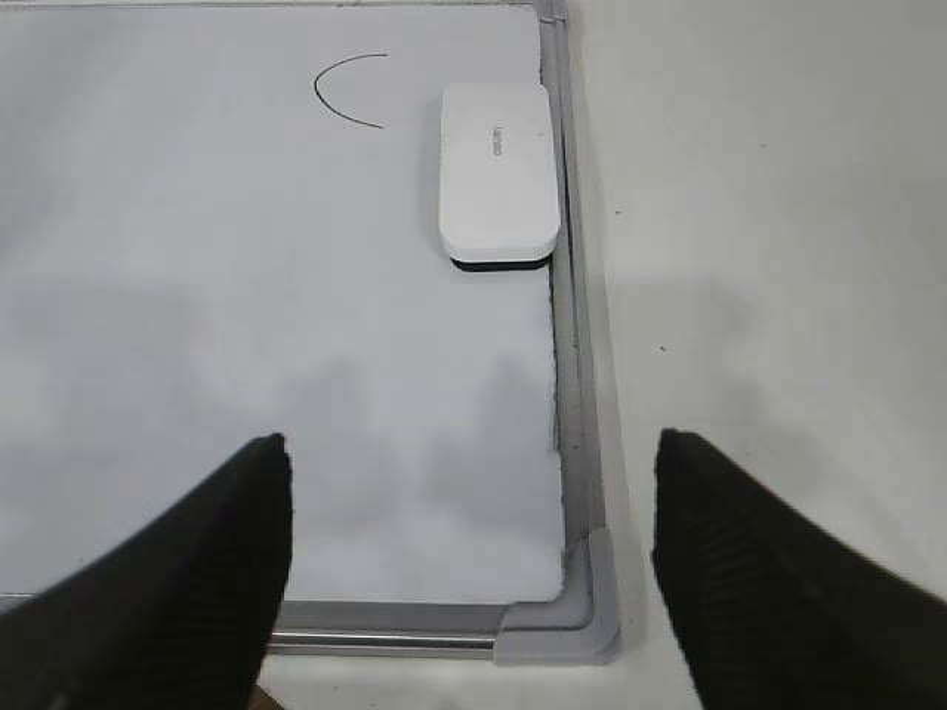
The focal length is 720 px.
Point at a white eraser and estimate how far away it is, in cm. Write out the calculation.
Position in the image: (497, 203)
Opposite edges: (440, 174), (555, 174)
Span in pixels = 555 − 440 = 115 px
Real span ≈ 6.0 cm
Depth = focal length × real span ÷ span in pixels = 720 × 6.0 ÷ 115 = 37.6 cm
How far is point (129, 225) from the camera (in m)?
0.402
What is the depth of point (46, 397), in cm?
34.2
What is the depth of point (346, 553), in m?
0.297
